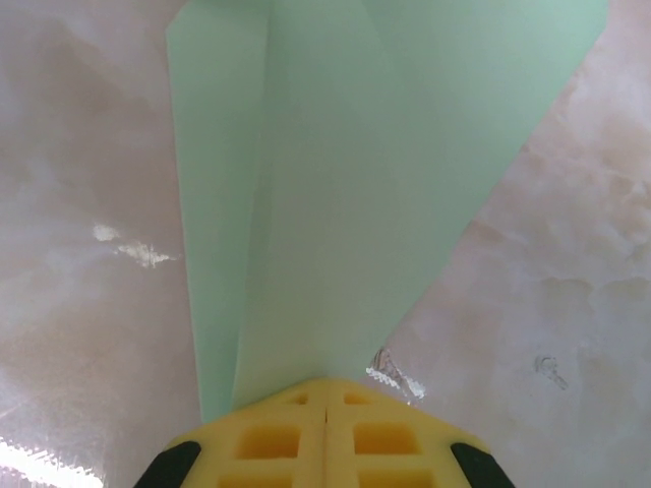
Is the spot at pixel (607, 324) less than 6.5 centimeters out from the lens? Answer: nope
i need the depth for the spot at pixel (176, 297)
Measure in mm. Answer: approx. 96 millimeters
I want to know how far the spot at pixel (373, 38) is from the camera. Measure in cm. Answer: approx. 11.5 centimeters
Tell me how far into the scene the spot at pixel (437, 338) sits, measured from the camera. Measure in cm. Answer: approx. 11.3 centimeters
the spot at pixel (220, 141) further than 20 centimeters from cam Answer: nope
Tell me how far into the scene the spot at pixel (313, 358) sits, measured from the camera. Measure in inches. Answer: approx. 4.1 inches
